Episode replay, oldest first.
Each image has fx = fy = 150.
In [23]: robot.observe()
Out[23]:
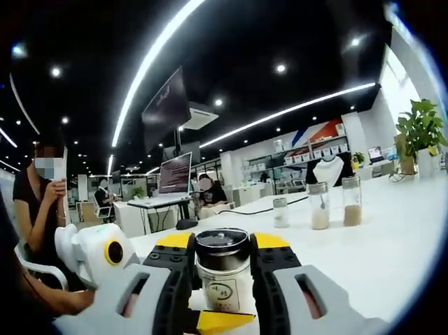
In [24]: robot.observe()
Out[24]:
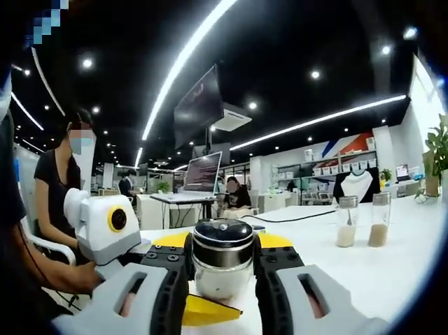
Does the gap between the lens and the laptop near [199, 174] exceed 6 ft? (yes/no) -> No
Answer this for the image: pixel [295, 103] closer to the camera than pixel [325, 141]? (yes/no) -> Yes
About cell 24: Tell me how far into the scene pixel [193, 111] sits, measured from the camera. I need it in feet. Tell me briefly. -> I'd estimate 2.8 ft.
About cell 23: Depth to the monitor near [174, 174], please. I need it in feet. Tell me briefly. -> 2.8 ft or so.
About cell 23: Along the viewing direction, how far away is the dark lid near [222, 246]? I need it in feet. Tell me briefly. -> 0.3 ft or so.
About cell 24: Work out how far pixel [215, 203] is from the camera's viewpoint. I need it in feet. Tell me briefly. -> About 7.1 ft.
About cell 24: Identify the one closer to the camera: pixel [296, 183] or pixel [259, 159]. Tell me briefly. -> Pixel [296, 183] is the nearer one.
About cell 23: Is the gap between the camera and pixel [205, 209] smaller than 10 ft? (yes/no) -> Yes
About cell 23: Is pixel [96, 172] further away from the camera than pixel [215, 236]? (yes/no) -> Yes
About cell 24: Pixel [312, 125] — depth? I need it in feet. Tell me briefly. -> Around 13.2 ft.
